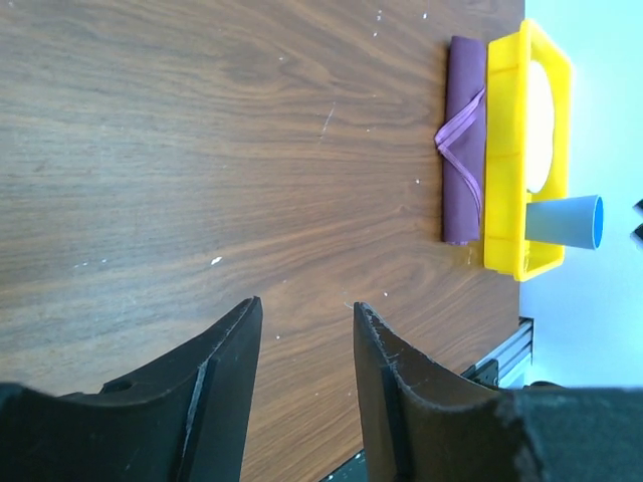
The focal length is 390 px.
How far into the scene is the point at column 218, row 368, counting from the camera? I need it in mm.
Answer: Somewhere near 87 millimetres.
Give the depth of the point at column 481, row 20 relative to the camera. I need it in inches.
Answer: 22.5 inches, roughly.
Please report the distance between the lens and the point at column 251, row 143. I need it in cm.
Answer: Close to 29.6 centimetres.
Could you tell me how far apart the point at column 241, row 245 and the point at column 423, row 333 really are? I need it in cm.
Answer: It comes to 29.7 centimetres.
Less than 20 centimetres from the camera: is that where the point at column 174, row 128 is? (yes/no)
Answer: No.
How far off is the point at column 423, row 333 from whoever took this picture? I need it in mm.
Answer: 497 millimetres or so.
